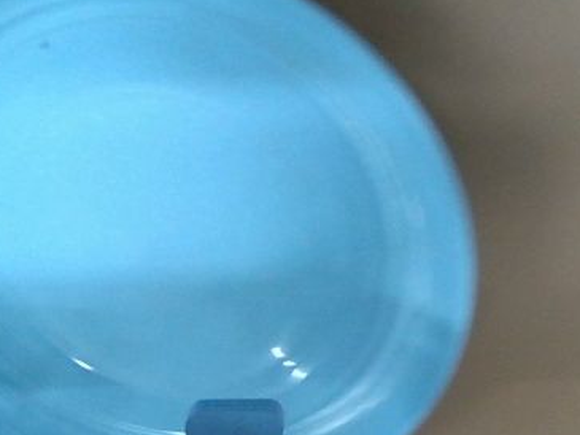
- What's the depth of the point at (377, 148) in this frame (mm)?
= 179
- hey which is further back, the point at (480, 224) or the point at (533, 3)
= point at (480, 224)
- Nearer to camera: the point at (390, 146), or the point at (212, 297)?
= point at (390, 146)
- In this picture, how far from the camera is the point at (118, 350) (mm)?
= 222
